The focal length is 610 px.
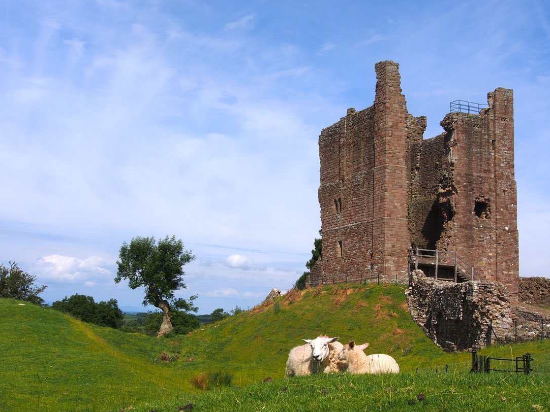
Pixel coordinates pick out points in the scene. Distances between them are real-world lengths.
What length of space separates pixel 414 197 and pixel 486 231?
5297 mm

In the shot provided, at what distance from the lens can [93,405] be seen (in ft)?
57.7

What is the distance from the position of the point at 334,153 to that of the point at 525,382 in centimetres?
3511

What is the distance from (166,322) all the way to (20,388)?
33799 millimetres

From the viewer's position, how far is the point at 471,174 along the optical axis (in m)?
38.8

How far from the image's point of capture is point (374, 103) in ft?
134

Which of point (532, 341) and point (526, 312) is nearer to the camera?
point (532, 341)

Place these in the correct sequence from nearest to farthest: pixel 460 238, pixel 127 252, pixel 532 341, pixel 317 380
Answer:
pixel 317 380 → pixel 532 341 → pixel 460 238 → pixel 127 252

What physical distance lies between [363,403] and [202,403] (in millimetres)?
3465

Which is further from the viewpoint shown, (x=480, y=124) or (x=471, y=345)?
(x=480, y=124)

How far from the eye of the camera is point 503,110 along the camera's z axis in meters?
40.6

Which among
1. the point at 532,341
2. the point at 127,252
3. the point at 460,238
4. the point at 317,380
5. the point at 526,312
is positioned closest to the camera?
the point at 317,380

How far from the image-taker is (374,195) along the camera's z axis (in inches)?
1576

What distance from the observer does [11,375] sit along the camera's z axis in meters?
20.6

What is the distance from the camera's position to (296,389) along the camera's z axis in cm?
1199

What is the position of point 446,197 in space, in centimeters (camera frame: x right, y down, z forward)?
(1067, -52, 3811)

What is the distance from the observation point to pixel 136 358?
32.3 meters

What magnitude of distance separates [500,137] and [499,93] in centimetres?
304

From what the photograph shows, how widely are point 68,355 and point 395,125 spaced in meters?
24.6

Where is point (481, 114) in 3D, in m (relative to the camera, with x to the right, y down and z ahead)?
(13.48, -6.00, 40.08)

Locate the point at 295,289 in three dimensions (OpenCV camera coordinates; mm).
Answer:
(1472, 6003, 43791)

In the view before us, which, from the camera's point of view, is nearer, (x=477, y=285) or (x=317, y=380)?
(x=317, y=380)

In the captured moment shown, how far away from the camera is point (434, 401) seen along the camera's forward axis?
1008 centimetres
